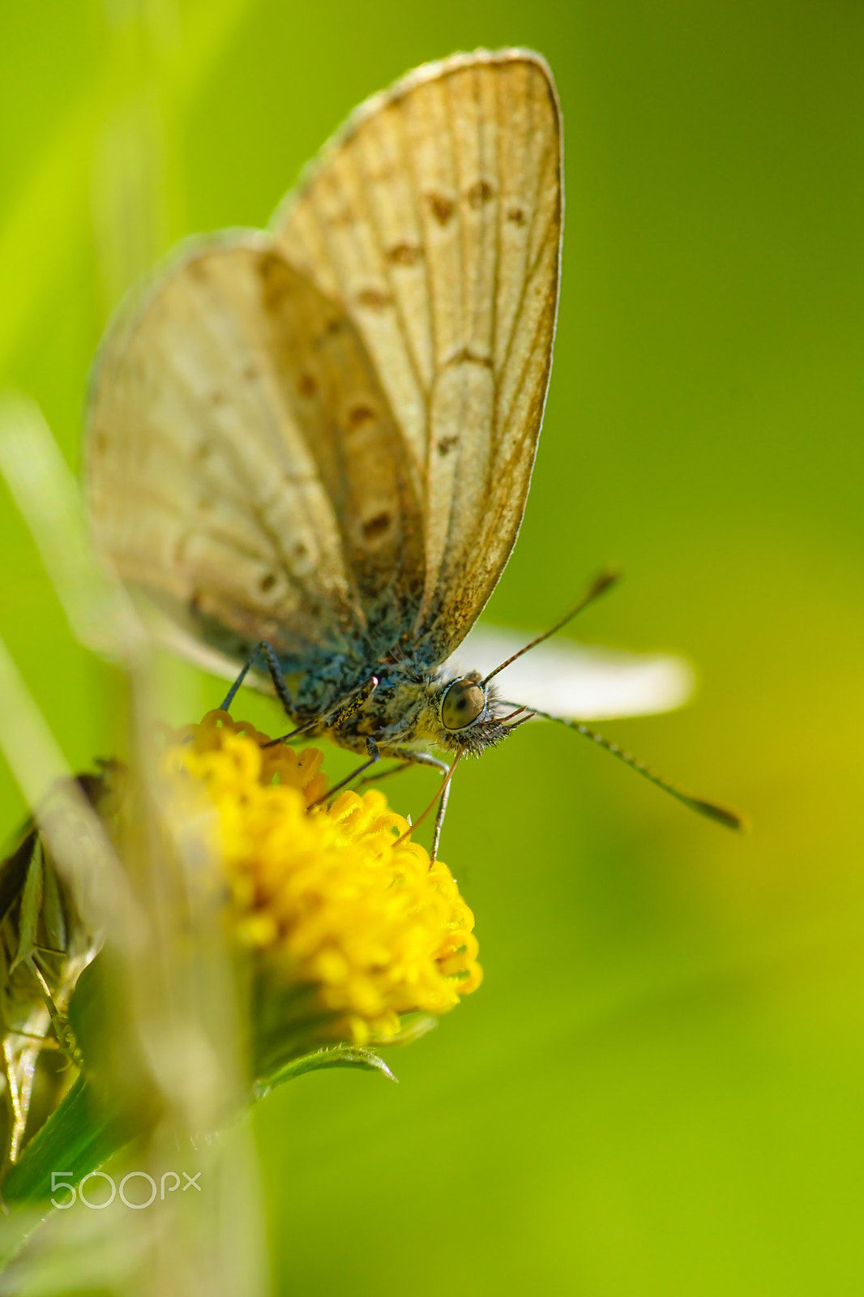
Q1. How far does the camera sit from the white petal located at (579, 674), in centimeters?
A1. 4.2

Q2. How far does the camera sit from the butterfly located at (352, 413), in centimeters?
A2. 3.7

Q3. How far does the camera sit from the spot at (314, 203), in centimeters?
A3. 3.7

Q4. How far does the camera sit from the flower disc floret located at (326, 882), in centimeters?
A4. 3.1

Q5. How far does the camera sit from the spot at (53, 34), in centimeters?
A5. 4.2

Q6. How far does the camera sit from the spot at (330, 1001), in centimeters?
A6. 3.1

